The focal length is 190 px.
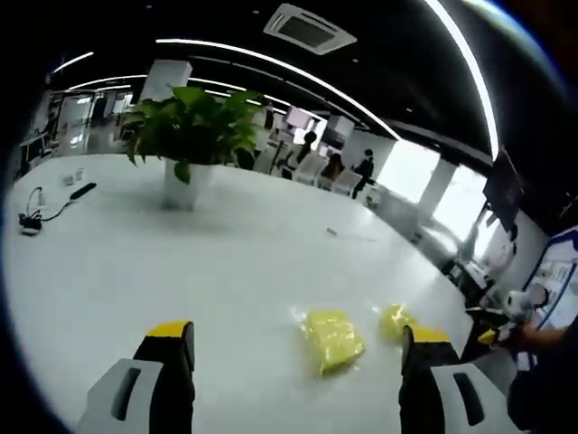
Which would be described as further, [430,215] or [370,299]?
[430,215]

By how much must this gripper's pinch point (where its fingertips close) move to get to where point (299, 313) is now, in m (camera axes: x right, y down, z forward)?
(0.003, 0.078, 0.180)

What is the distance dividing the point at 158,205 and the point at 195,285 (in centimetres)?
28.1

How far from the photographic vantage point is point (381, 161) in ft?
16.692

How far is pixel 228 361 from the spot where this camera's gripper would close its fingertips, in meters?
0.147

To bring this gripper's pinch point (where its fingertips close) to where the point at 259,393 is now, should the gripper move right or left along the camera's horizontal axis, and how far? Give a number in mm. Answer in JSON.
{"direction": "left", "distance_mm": 43}

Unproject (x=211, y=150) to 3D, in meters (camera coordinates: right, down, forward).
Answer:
(-0.197, -0.195, 0.369)

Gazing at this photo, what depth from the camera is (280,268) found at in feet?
1.267

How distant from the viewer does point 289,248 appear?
46.9 cm

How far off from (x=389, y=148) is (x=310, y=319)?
6013 mm

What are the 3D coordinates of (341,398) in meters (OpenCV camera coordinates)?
(0.058, 0.219, 0.186)

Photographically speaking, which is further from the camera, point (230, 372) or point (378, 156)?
point (378, 156)

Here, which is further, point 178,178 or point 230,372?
point 178,178

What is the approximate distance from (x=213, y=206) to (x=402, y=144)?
594.0cm

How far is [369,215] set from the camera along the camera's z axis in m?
1.175

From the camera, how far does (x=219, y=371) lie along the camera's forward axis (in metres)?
0.171

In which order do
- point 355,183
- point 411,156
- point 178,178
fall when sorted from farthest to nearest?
point 411,156 → point 355,183 → point 178,178

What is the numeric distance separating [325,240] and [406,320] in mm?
338

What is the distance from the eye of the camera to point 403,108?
2964 mm

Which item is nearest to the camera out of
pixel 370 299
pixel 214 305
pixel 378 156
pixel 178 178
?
pixel 214 305

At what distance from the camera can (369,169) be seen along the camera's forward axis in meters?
3.296

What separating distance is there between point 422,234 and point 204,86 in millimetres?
6746

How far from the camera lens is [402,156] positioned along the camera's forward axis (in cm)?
465.0

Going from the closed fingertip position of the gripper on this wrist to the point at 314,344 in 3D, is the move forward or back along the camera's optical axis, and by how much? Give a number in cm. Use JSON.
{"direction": "forward", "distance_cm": 10.7}

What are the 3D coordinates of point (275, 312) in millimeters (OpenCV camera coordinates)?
(-37, 121, 288)

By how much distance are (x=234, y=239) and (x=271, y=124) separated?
95.54 inches

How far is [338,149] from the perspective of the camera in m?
3.555
